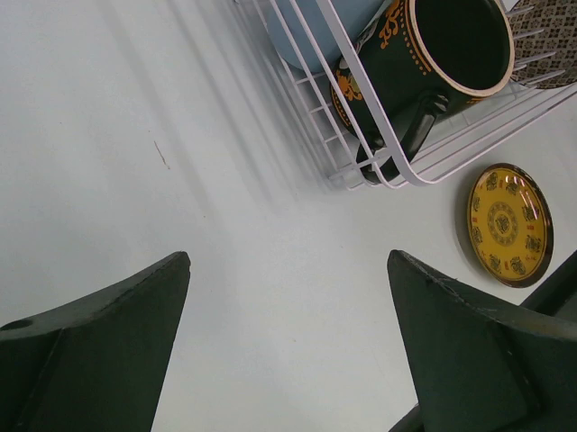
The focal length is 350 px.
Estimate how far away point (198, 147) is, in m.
0.289
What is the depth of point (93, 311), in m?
0.085
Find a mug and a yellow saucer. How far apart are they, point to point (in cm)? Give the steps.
Mug: pixel (437, 36), depth ≈ 25.5 cm
Yellow saucer: pixel (509, 222), depth ≈ 42.8 cm
Gap in the image plane ≈ 21.2 cm
Depth gap = 42.8 − 25.5 = 17.3 cm
Total distance = √(gap in the image plane² + depth gap²) = √(21.2² + 17.3²) = 27.4 cm
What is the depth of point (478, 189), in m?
0.406
